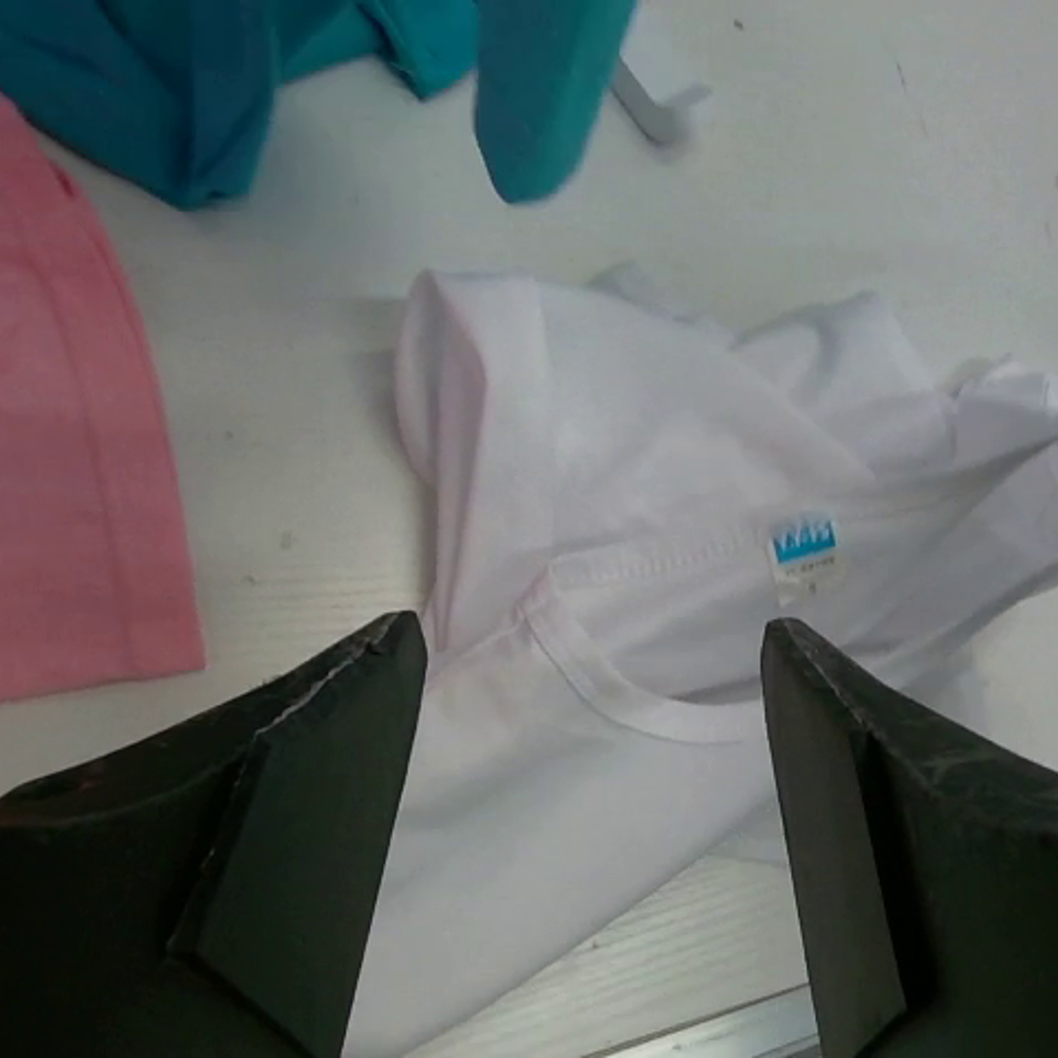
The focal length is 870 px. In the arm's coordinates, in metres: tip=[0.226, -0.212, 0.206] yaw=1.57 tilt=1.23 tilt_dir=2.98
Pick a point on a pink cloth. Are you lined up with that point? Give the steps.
Pink cloth: at (60, 563)
Spot straight below the gripper: (394, 727)
Gap right in the picture ≈ -0.115 m
Gap up in the picture ≈ 0.049 m
Picture right, in the arm's axes = (cos(yaw), sin(yaw)) = (cos(1.57), sin(1.57)) = (0.001, 1.000)
Picture up, in the arm's axes = (-sin(yaw), cos(yaw)) = (-1.000, 0.001)
Move = gap right * picture right + gap up * picture up = -0.115 * (0.001, 1.000) + 0.049 * (-1.000, 0.001) = (-0.049, -0.115) m
New position = tip + move = (0.226, -0.212) + (-0.049, -0.115) = (0.177, -0.327) m
Length of the move = sqrt((-0.049)^2 + (-0.115)^2) = 0.125 m
Lined up (within 0.02 m)? 0.125 >= 0.02, so no
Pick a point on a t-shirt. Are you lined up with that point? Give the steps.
T-shirt: at (660, 486)
Spot straight below the gripper: (394, 727)
Gap right in the picture ≈ 0.092 m
Gap up in the picture ≈ 0.097 m
Picture right, in the arm's axes = (cos(yaw), sin(yaw)) = (cos(1.57), sin(1.57)) = (0.001, 1.000)
Picture up, in the arm's axes = (-sin(yaw), cos(yaw)) = (-1.000, 0.001)
Move = gap right * picture right + gap up * picture up = 0.092 * (0.001, 1.000) + 0.097 * (-1.000, 0.001) = (-0.097, 0.092) m
New position = tip + move = (0.226, -0.212) + (-0.097, 0.092) = (0.129, -0.120) m
Length of the move = sqrt((-0.097)^2 + 0.092^2) = 0.134 m
Lined up (within 0.02 m)? 0.134 >= 0.02, so no
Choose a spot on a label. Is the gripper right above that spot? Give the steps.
Label: at (805, 556)
Spot straight below the gripper: (394, 727)
Gap right in the picture ≈ 0.117 m
Gap up in the picture ≈ 0.054 m
Picture right, in the arm's axes = (cos(yaw), sin(yaw)) = (cos(1.57), sin(1.57)) = (0.001, 1.000)
Picture up, in the arm's axes = (-sin(yaw), cos(yaw)) = (-1.000, 0.001)
Move = gap right * picture right + gap up * picture up = 0.117 * (0.001, 1.000) + 0.054 * (-1.000, 0.001) = (-0.054, 0.117) m
New position = tip + move = (0.226, -0.212) + (-0.054, 0.117) = (0.172, -0.095) m
Length of the move = sqrt((-0.054)^2 + 0.117^2) = 0.129 m
Lined up (within 0.02 m)? 0.129 >= 0.02, so no
